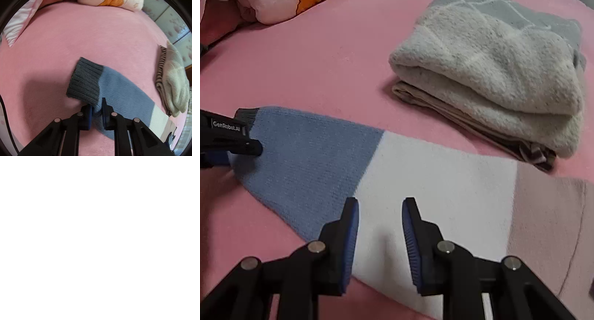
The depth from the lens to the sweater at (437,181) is 196 mm.
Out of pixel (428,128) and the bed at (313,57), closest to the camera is pixel (428,128).
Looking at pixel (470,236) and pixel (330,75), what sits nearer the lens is pixel (470,236).
